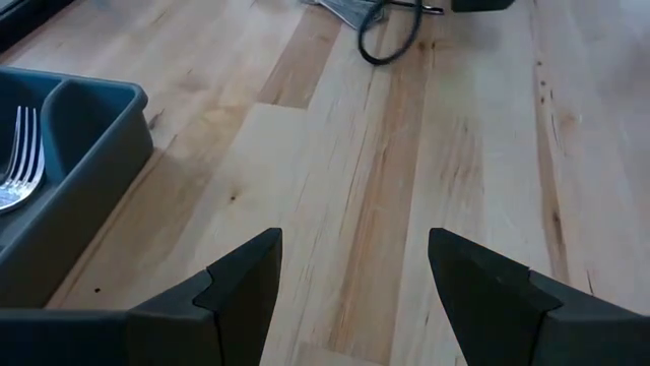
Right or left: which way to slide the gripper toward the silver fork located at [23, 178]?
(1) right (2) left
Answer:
2
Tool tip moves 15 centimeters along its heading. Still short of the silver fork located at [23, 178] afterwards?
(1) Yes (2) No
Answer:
2
